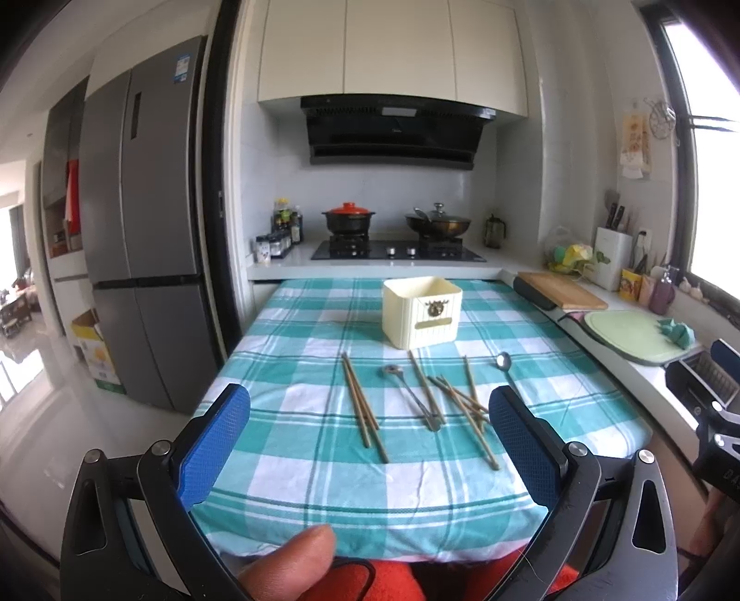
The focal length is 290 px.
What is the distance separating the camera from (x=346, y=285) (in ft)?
3.360

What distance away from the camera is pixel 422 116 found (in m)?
1.142

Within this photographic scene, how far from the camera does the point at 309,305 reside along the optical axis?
868 millimetres

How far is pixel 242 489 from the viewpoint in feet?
0.954

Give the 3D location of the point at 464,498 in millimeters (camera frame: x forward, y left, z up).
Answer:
(287, -122, -242)

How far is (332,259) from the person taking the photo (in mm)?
1162

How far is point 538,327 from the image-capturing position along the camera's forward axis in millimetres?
725

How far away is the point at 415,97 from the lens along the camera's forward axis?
39.22 inches

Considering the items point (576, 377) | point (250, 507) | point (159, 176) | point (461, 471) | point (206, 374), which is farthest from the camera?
point (206, 374)

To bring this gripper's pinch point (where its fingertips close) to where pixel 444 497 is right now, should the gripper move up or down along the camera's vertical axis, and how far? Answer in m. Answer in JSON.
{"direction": "down", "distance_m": 0.205}

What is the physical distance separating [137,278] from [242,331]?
0.596 meters

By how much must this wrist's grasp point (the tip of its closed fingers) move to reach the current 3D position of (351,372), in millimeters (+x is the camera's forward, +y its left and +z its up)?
(422, 32, -95)

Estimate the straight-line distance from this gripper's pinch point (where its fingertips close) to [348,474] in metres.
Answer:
0.276

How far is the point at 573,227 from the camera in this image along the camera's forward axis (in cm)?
103.6

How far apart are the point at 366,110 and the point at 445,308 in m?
1.046

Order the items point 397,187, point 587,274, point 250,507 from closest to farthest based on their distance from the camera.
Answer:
1. point 250,507
2. point 587,274
3. point 397,187

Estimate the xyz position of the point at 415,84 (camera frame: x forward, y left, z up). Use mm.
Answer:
(957, -205, 969)

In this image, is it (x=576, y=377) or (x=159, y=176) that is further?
(x=159, y=176)

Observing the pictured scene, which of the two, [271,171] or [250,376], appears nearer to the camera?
[250,376]

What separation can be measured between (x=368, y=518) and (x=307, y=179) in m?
1.567

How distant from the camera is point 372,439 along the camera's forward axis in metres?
0.393

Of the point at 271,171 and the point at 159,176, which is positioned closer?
the point at 159,176

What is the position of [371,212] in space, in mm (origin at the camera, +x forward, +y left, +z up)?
(1296, -17, 441)

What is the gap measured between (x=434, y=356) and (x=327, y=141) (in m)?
1.201

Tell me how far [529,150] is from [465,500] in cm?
142.7

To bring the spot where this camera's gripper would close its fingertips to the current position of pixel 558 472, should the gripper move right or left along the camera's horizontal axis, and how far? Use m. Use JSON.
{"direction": "right", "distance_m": 0.055}

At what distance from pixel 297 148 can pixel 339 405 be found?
4.726 ft
